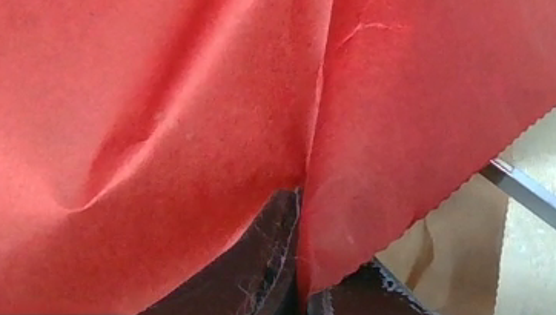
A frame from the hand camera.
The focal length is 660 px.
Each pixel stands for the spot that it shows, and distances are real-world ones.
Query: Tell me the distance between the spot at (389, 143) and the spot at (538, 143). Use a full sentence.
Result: A straight line from the spot at (389, 143) to the spot at (538, 143) would be 0.186 m long.
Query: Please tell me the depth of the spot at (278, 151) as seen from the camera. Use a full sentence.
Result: The distance from the camera to the spot at (278, 151) comes out to 0.182 m.
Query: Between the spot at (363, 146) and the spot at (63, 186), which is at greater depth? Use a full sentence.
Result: Given the spot at (363, 146) and the spot at (63, 186), the farther one from the lens is the spot at (63, 186).
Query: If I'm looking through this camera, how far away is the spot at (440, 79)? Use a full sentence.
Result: The distance between the lens and the spot at (440, 79) is 0.127 m.
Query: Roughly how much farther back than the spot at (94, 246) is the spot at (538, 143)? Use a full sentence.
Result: Along the optical axis, the spot at (538, 143) is offset behind the spot at (94, 246) by 0.080 m.
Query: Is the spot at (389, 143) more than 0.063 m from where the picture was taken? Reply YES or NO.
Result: YES
